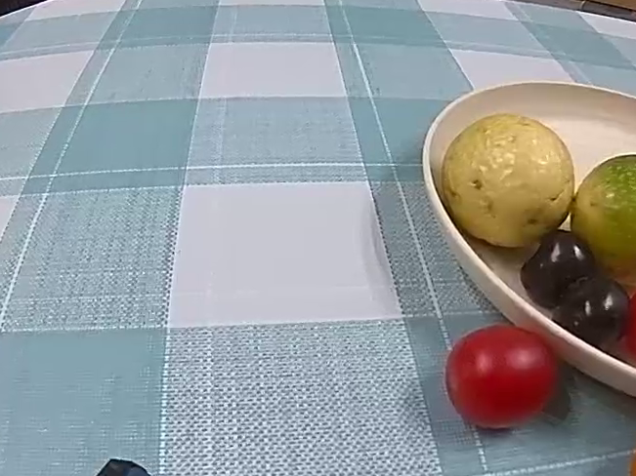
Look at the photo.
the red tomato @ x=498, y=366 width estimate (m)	0.031
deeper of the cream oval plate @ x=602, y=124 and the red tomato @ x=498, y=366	cream oval plate
